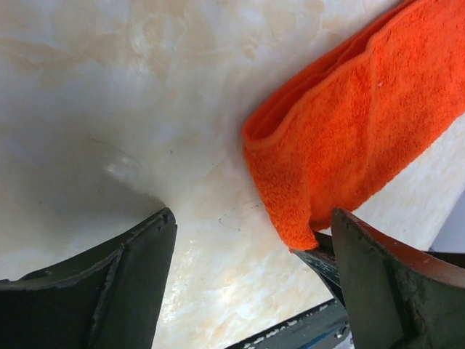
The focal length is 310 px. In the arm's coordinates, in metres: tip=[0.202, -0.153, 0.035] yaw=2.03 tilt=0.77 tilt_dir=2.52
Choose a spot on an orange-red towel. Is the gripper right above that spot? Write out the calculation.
Orange-red towel: pixel (359, 113)
Going straight down, the gripper lands at: (219, 191)
Error right in the image ≈ 0.098 m
Error up in the image ≈ 0.025 m
Image right, in the arm's axes = (cos(yaw), sin(yaw)) = (cos(2.03), sin(2.03)) = (-0.443, 0.896)
Image up, in the arm's axes = (-sin(yaw), cos(yaw)) = (-0.896, -0.443)
Move = error right * image right + error up * image up = 0.098 * (-0.443, 0.896) + 0.025 * (-0.896, -0.443) = (-0.066, 0.077) m
New position = tip + move = (0.202, -0.153) + (-0.066, 0.077) = (0.136, -0.076) m
Distance to move = sqrt((-0.066)^2 + 0.077^2) = 0.101 m
Lined up (within 0.02 m)? 0.101 >= 0.02, so no
